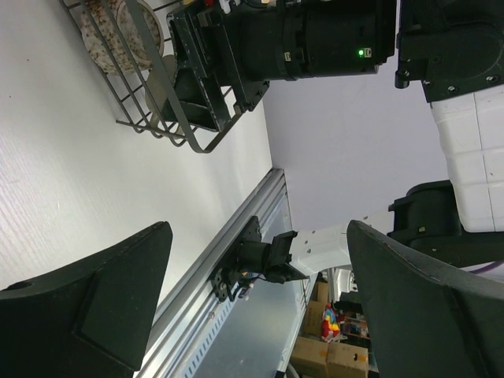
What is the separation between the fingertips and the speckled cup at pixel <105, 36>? around 24.6 cm
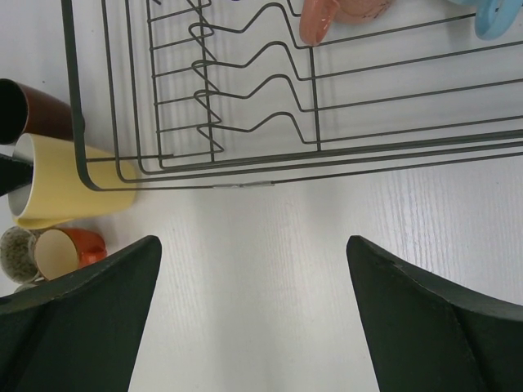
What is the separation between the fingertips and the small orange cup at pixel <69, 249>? around 29.1 cm
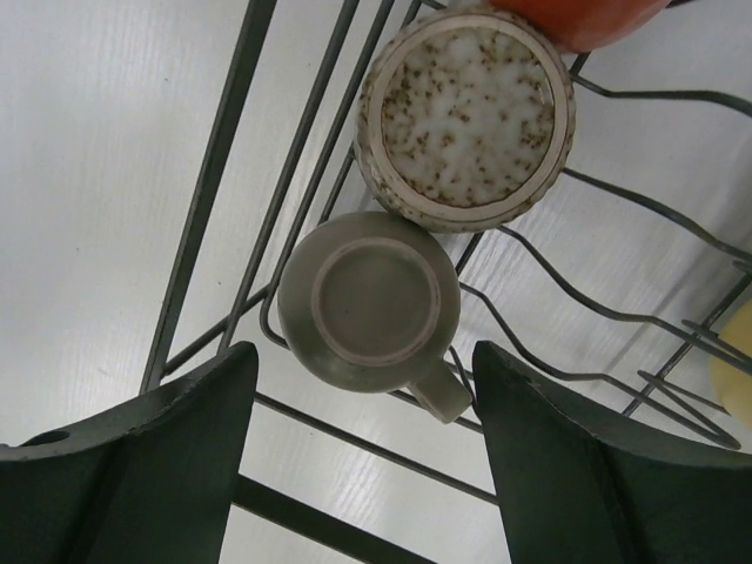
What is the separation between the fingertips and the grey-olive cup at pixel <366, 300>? around 1.6 cm
